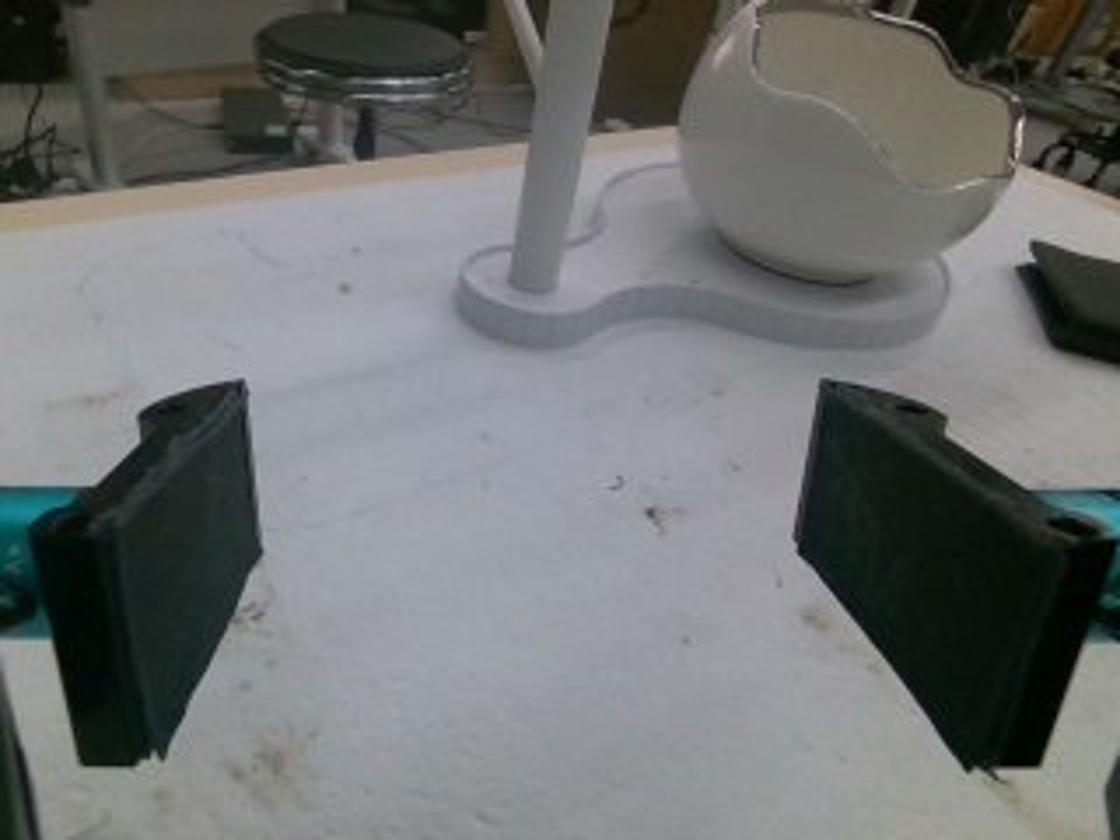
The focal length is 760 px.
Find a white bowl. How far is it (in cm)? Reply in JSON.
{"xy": [845, 145], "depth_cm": 27.3}
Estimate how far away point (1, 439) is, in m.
0.222
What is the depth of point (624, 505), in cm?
22.9
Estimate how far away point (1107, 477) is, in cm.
26.8
